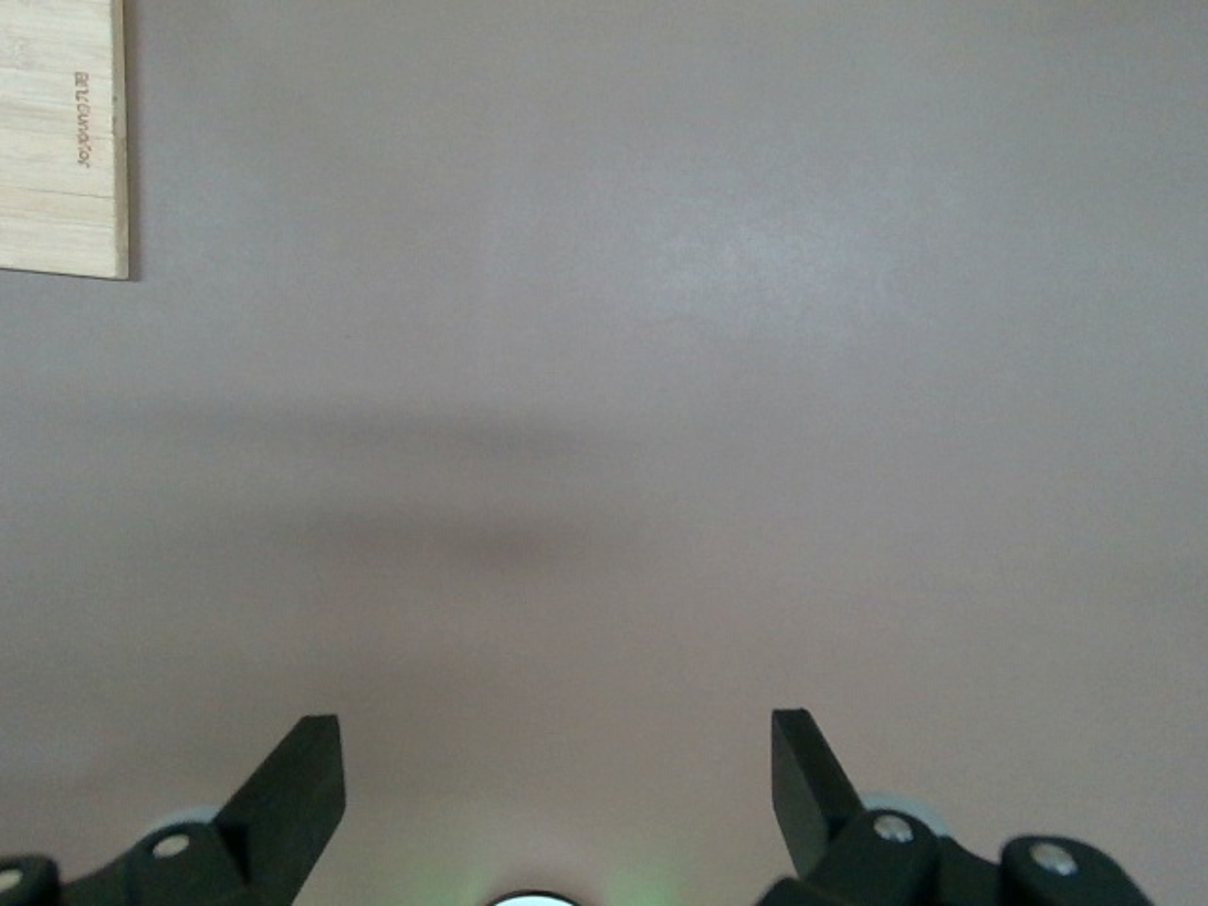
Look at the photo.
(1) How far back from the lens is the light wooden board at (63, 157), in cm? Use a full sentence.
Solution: Measured from the camera, the light wooden board at (63, 157) is 57.2 cm away.
